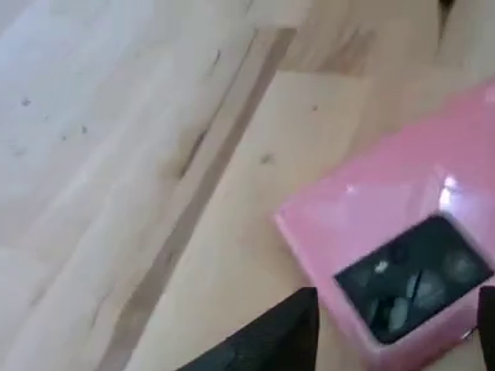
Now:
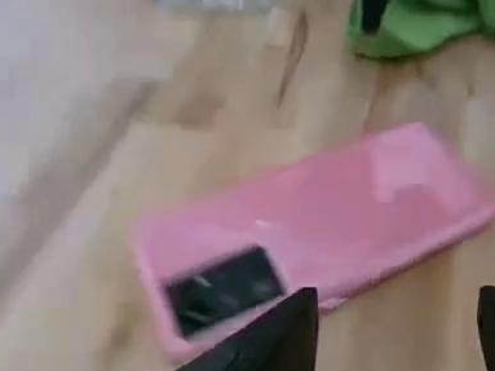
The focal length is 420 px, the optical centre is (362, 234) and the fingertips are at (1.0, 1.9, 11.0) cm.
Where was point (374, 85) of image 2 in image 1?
out of view
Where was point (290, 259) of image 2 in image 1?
[488, 225]
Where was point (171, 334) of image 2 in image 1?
[360, 335]
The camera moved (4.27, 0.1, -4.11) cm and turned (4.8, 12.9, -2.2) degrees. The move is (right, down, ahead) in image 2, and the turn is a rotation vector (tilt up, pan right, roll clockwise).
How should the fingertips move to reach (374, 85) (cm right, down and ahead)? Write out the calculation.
Same point in image 1: out of view, so can't triangulate
Depth ≈ 25.5 cm
Right of the camera = (x − centre x) × depth / focal length = (374 − 362) × 25.5 / 420 = 0.7 cm
Down from the camera = (y − centre y) × depth / focal length = (85 − 234) × 25.5 / 420 = -9.0 cm
Offset = (right, down, depth) − fingertips = (0.7, -9.0, 25.5) − (1.0, 1.9, 11.0) = (-0.3, -10.9, 14.5) cm
If I closed now, would that point be between the fingertips? no
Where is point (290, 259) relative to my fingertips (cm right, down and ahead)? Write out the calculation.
Same point in image 1: (488, 225)
Lens distortion: small
With the camera's turn undone = (488, 225) rotated by (-4.8, -12.9, 2.2) degrees = (390, 263)
Shift in x = 390 − 290 = 100 px
Pixels from centre = 390 − 362 = 28 px
Depth = (focal length × move right − pixels from centre × move ahead) / shift = (420 × 4.27 − 28 × (-4.11)) / 100 = (1793.4 − (-115.08)) / 100 = 1908.48 / 100 = 19.1 cm
Right of the camera = (x − centre x) × depth / focal length = (290 − 362) × 19.1 / 420 = -3.3 cm
Down from the camera = (y − centre y) × depth / focal length = (259 − 234) × 19.1 / 420 = 1.1 cm
Offset = (right, down, depth) − fingertips = (-3.3, 1.1, 19.1) − (1.0, 1.9, 11.0) = (-4.3, -0.8, 8.1) cm
If I closed now, would that point be between the fingertips? no
